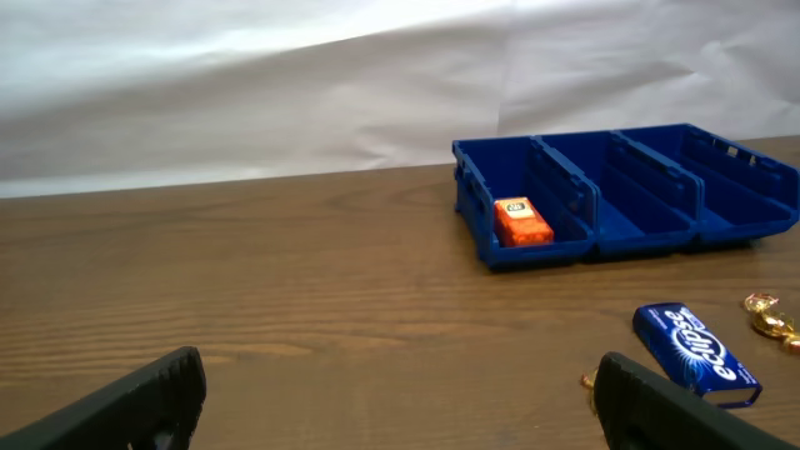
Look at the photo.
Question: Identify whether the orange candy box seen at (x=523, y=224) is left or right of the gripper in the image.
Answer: right

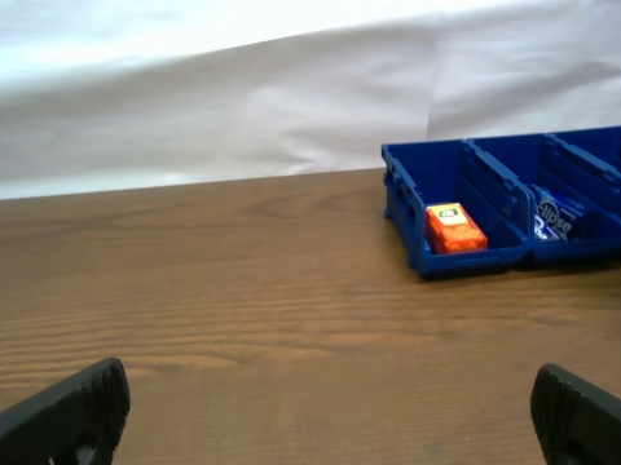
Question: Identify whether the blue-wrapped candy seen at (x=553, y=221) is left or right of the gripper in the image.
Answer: right

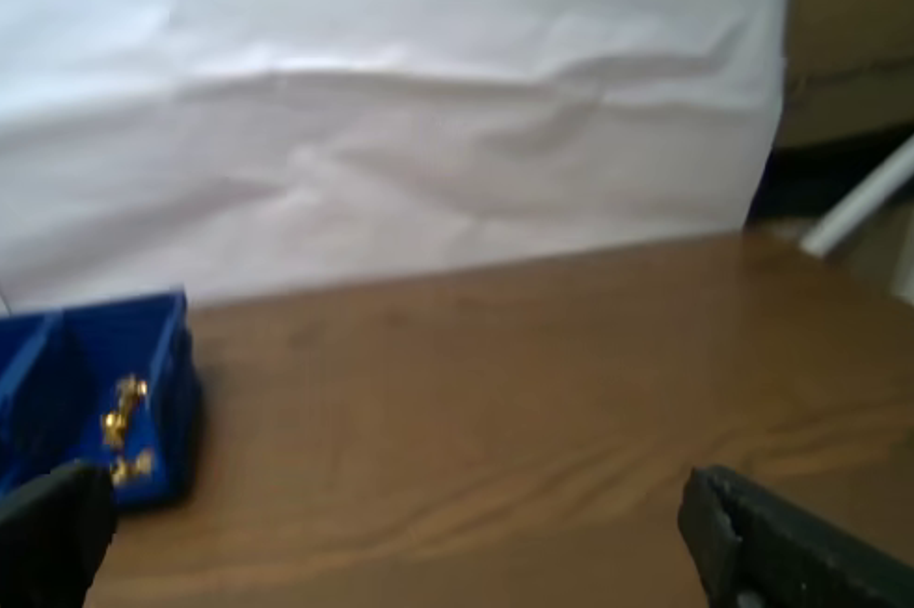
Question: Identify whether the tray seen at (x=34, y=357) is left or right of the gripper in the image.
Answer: left

